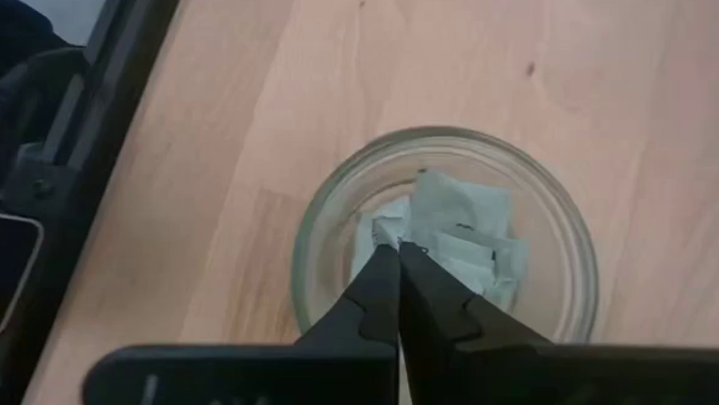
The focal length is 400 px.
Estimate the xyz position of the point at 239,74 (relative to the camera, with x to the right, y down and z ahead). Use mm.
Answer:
(-45, -48, 148)

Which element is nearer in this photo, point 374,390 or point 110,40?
point 374,390

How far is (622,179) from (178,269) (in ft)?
0.511

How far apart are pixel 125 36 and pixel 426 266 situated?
0.142 meters

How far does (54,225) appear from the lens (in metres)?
0.135

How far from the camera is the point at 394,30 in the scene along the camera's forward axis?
148 millimetres

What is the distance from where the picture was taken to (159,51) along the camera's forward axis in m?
0.152

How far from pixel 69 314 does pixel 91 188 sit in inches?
1.78

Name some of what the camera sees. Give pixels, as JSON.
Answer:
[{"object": "pale green-and-white sachet", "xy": [445, 204]}, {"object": "small clear glass jar", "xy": [316, 233]}]

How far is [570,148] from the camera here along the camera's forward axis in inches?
5.45

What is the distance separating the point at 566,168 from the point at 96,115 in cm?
16.8

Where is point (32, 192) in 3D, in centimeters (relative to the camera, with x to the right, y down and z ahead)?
(-11.1, -0.4, 13.2)

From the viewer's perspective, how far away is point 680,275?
13.0 cm

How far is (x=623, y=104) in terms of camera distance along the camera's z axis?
14.0cm

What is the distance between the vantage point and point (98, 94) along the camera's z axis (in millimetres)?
145

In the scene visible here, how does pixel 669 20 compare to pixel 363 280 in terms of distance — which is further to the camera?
pixel 669 20

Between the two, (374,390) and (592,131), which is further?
(592,131)

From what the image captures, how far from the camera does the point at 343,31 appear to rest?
149mm
